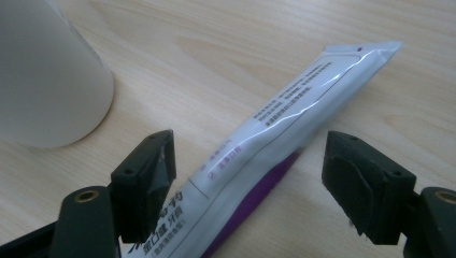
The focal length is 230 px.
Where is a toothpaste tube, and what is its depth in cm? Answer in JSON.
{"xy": [221, 195], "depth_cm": 10.3}
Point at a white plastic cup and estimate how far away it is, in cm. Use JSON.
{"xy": [57, 84], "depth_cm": 11.3}
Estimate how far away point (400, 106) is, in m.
0.136
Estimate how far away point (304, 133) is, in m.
0.113
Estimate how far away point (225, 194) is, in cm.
10.4
